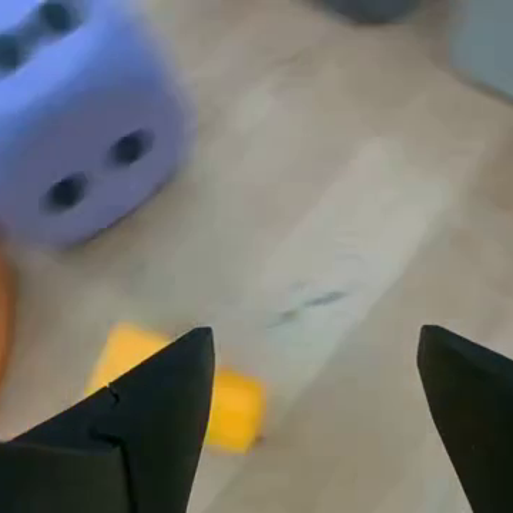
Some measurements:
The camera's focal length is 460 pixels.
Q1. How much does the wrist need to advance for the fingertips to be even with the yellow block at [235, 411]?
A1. about 1.5 in

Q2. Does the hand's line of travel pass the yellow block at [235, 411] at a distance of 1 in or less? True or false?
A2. false

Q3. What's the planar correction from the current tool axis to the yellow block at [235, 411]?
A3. left by 0.9 in, down by 1.9 in

